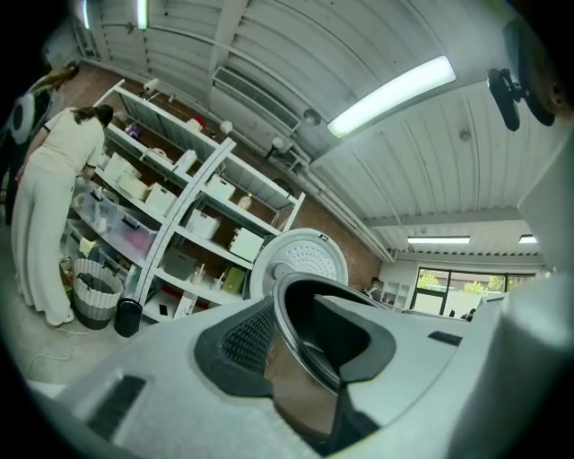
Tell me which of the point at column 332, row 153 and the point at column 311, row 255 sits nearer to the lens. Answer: point at column 311, row 255
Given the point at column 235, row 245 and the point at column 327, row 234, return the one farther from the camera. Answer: point at column 327, row 234
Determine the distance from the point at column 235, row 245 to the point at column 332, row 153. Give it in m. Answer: 1.62
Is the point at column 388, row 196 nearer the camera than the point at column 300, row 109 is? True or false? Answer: false
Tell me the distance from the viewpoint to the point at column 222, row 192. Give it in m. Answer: 1.16
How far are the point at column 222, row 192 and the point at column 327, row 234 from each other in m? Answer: 2.02
